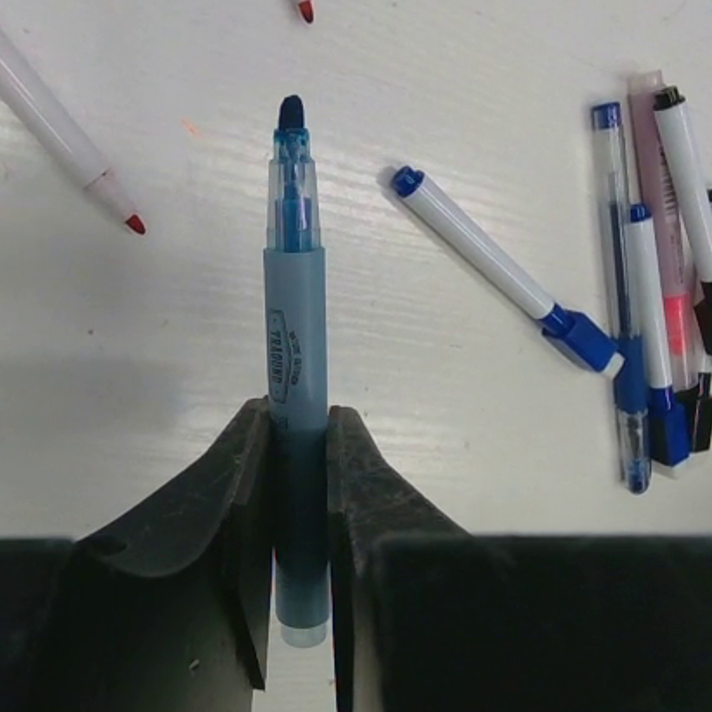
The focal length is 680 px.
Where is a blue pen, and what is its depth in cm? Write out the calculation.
Pixel: (293, 255)
Edges: (290, 97), (303, 645)
Size in the image = √((303 − 290)² + (645 − 97)²) = 548 px
True size ≈ 10.1 cm
Distance from the camera = focal length × true size / size in the image = 680 × 10.1 / 548 = 12.5 cm
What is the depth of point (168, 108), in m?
0.172
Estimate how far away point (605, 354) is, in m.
0.236
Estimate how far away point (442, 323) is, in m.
0.220
